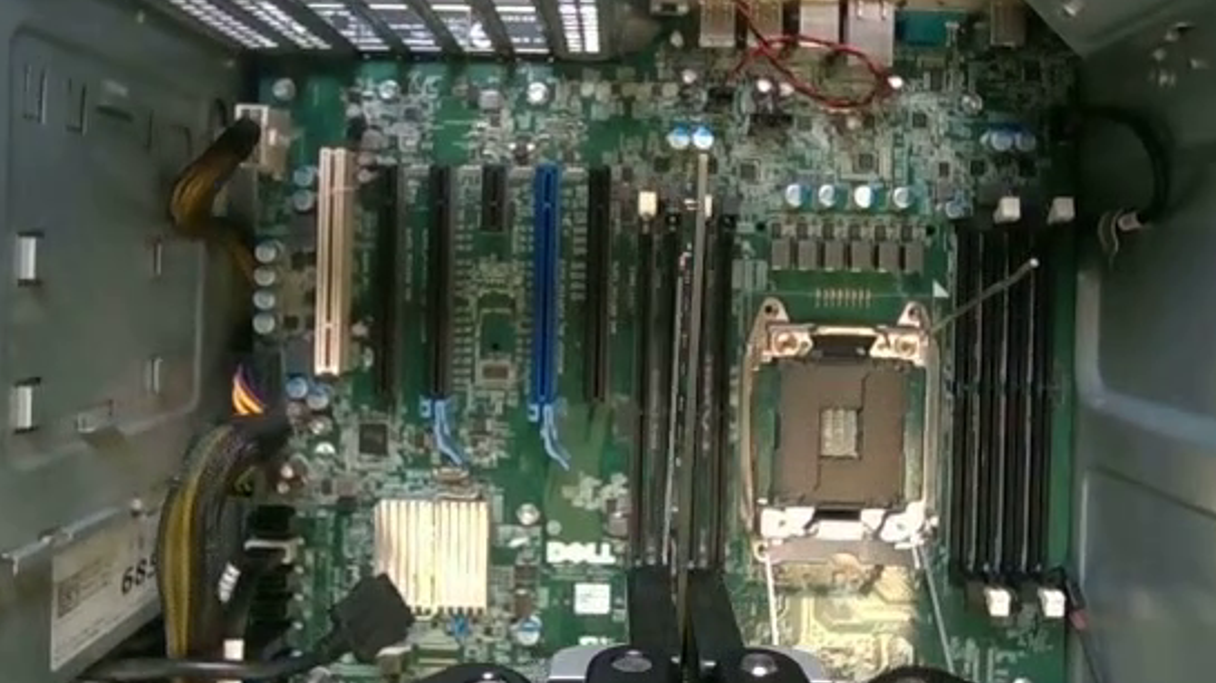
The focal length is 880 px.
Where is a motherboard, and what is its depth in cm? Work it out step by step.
Position in the image: (496, 242)
Opposite edges: (281, 374), (1070, 351)
Span in the image = √((1070 − 281)² + (374 − 351)²) = 789 px
True span ≈ 31.0 cm
Distance from the camera = focal length × true span / span in the image = 880 × 31.0 / 789 = 34.6 cm
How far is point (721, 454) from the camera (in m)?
0.343
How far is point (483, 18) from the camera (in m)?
0.295
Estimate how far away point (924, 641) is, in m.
0.344
